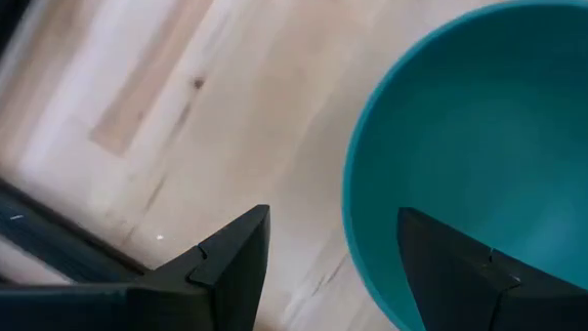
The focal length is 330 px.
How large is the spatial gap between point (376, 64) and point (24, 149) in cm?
22.7

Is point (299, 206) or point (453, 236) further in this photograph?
point (299, 206)

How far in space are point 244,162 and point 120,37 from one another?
0.355 ft

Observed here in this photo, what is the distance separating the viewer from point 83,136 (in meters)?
0.214

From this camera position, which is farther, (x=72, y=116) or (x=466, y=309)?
(x=72, y=116)

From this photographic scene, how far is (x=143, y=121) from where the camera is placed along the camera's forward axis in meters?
0.210

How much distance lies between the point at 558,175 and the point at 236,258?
194 millimetres

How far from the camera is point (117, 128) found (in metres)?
0.212

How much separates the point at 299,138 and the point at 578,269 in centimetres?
16.7

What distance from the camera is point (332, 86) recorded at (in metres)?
0.198

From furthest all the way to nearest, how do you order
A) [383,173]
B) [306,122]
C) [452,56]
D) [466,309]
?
[306,122] > [383,173] > [452,56] > [466,309]

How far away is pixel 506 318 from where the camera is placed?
2.14 inches

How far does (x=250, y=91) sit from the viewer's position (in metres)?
0.203

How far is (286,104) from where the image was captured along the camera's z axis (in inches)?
7.92

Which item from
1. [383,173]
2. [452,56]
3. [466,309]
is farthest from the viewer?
[383,173]

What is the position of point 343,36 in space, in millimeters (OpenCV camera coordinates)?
(30, -77, 195)

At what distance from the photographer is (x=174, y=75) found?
0.676 feet

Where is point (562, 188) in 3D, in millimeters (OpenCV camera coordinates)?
(151, 13, 178)

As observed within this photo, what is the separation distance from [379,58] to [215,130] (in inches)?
4.25

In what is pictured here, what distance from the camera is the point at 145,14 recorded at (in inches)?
8.08

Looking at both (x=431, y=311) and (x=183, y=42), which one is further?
(x=183, y=42)

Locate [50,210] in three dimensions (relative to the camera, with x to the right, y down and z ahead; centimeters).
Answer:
(-15.2, 2.8, 21.3)

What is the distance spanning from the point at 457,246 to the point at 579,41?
0.132m
